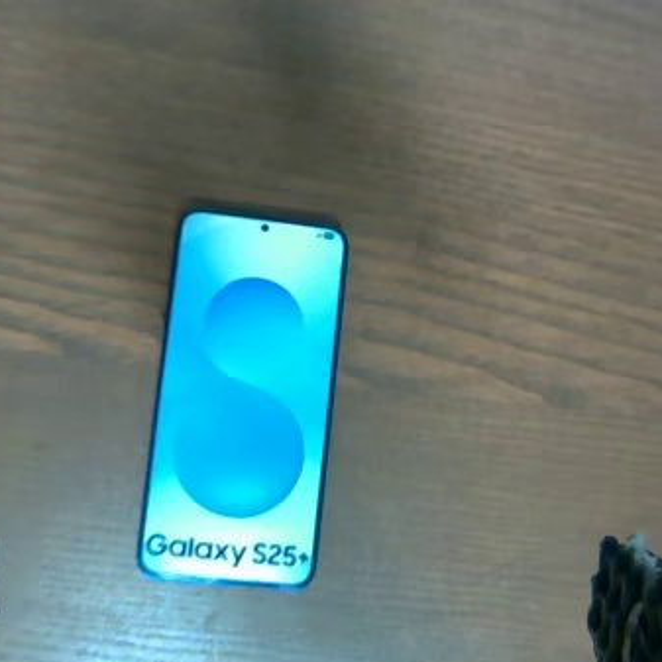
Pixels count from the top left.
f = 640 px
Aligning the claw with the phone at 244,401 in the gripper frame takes 2.1 cm to the left and 6.7 cm down.
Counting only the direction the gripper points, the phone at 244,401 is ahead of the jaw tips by 16.7 cm.
